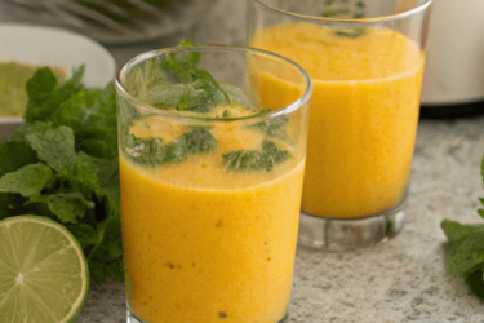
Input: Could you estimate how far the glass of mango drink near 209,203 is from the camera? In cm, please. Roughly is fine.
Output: 65 cm
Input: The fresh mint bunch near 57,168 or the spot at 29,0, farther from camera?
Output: the spot at 29,0
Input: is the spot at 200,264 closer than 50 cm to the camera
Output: nope
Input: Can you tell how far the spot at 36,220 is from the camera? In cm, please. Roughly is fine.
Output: 69 cm
